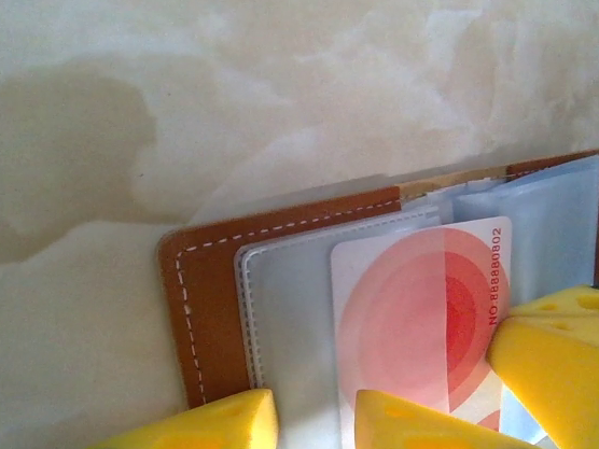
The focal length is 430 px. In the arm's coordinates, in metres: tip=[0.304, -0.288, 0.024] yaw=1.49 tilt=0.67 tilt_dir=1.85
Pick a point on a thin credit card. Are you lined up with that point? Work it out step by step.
Thin credit card: at (421, 295)
Going straight down, the gripper lands at: (306, 405)
Offset right in the picture ~ 0.031 m
Offset up in the picture ~ 0.022 m
Picture right, in the arm's axes = (cos(yaw), sin(yaw)) = (cos(1.49), sin(1.49)) = (0.081, 0.997)
Picture up, in the arm's axes = (-sin(yaw), cos(yaw)) = (-0.997, 0.081)
Move = offset right * picture right + offset up * picture up = 0.031 * (0.081, 0.997) + 0.022 * (-0.997, 0.081) = (-0.019, 0.033) m
New position = tip + move = (0.304, -0.288) + (-0.019, 0.033) = (0.285, -0.255) m
Length of the move = sqrt((-0.019)**2 + 0.033**2) = 0.038 m
Lined up (within 0.02 m)? 0.038 >= 0.02, so no
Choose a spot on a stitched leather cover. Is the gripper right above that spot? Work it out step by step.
Stitched leather cover: at (197, 254)
Going straight down, the gripper lands at: (306, 405)
Offset right in the picture ~ -0.021 m
Offset up in the picture ~ 0.037 m
Picture right, in the arm's axes = (cos(yaw), sin(yaw)) = (cos(1.49), sin(1.49)) = (0.081, 0.997)
Picture up, in the arm's axes = (-sin(yaw), cos(yaw)) = (-0.997, 0.081)
Move = offset right * picture right + offset up * picture up = -0.021 * (0.081, 0.997) + 0.037 * (-0.997, 0.081) = (-0.039, -0.018) m
New position = tip + move = (0.304, -0.288) + (-0.039, -0.018) = (0.265, -0.306) m
Length of the move = sqrt((-0.039)**2 + (-0.018)**2) = 0.043 m
Lined up (within 0.02 m)? 0.043 >= 0.02, so no
